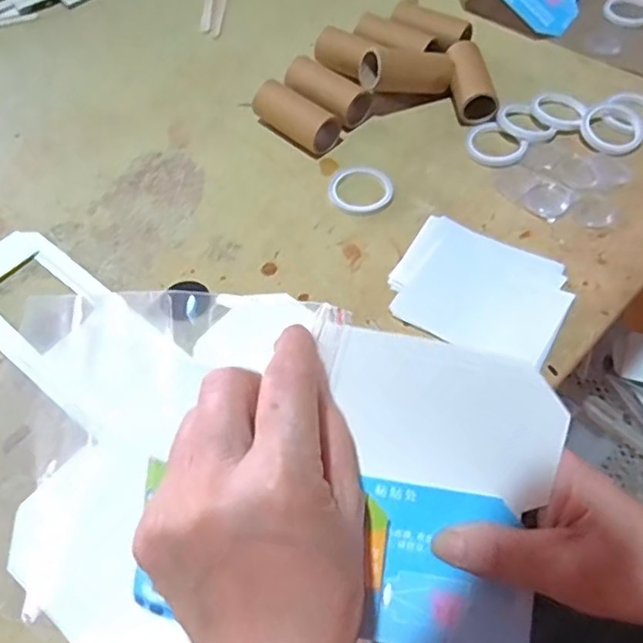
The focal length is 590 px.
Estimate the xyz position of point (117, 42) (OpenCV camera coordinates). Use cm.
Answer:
(-19.9, -27.2, 57.6)

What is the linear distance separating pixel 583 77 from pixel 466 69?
0.394 ft

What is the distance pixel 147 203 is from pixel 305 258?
0.440 feet

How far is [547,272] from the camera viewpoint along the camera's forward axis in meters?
0.40

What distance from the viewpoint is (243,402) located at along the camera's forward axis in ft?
0.70

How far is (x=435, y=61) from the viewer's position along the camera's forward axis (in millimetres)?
496

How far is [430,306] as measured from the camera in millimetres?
390

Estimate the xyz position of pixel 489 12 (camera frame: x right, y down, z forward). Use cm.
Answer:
(16.4, -30.0, 57.4)

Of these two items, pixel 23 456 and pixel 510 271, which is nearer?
pixel 23 456

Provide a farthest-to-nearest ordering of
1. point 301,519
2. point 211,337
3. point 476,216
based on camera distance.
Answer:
1. point 476,216
2. point 211,337
3. point 301,519

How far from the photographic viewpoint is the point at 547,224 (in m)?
0.43

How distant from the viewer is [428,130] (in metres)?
0.48

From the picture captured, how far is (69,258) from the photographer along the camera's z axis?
420mm

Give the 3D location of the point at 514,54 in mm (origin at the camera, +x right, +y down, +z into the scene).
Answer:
(178, -246, 544)

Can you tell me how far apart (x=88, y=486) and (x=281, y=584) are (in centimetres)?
17.8

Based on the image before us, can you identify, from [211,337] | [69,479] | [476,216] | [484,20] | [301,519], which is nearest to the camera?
[301,519]

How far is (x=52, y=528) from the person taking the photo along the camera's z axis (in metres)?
0.32

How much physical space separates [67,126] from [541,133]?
39.2 cm

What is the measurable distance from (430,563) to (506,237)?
244mm

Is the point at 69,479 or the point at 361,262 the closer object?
the point at 69,479

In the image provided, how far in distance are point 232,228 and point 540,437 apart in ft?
0.90

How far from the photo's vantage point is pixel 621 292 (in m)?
0.39
